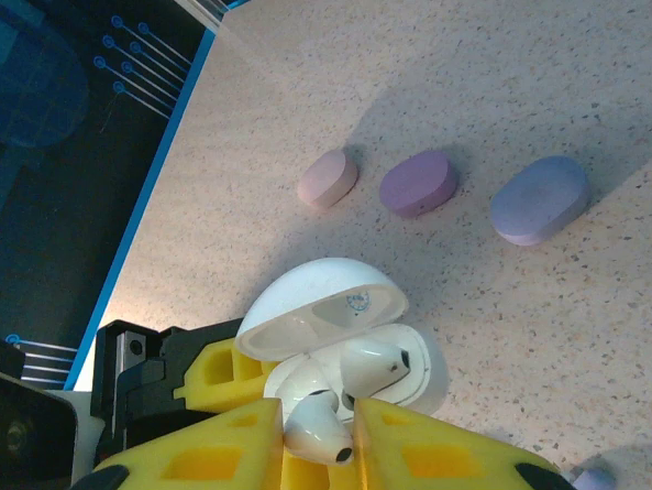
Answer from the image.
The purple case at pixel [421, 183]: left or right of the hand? Right.
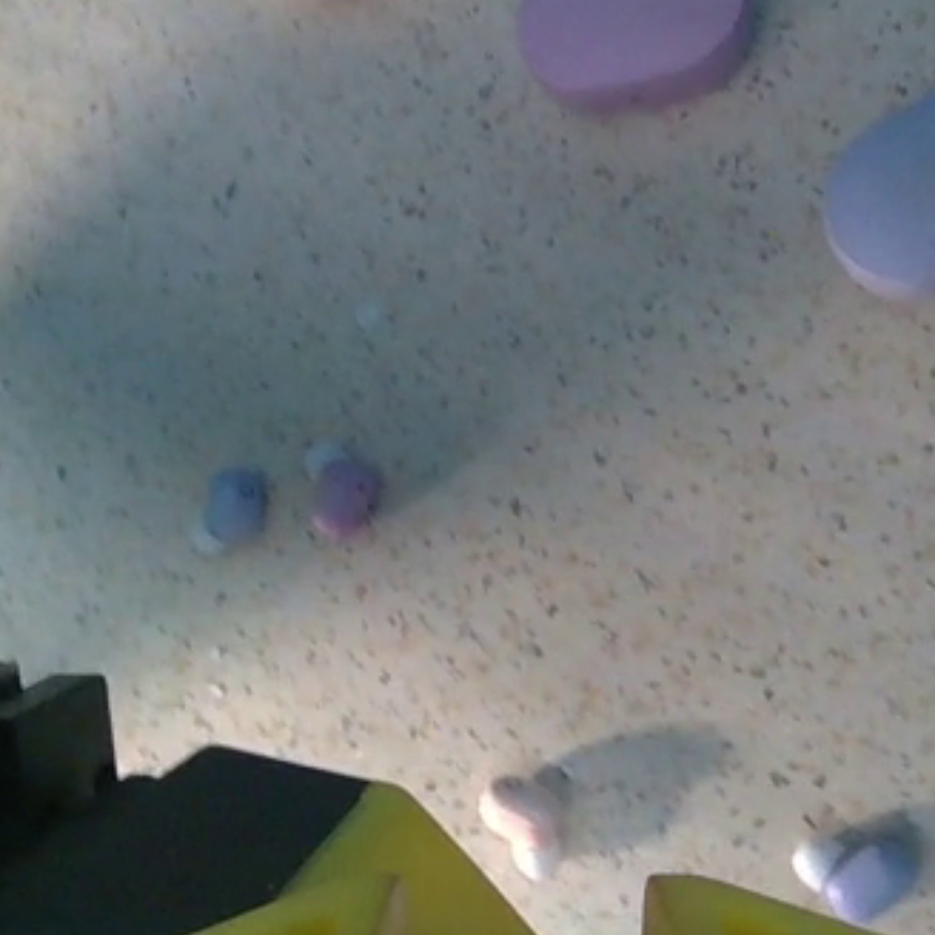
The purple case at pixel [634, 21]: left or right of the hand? Right.
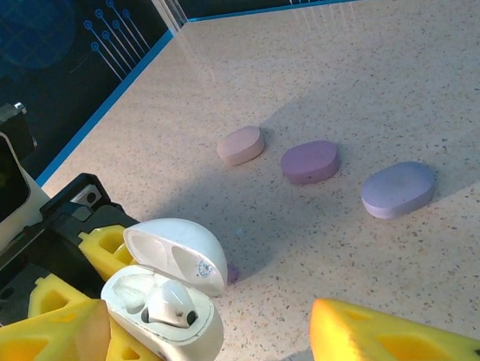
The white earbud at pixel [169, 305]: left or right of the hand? Left.
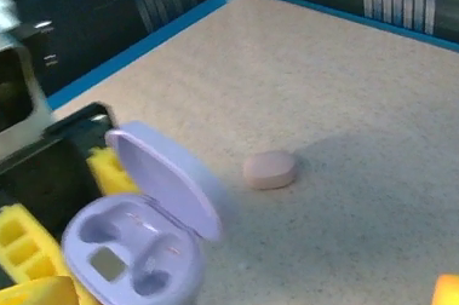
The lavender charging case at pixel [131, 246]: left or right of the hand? Left.
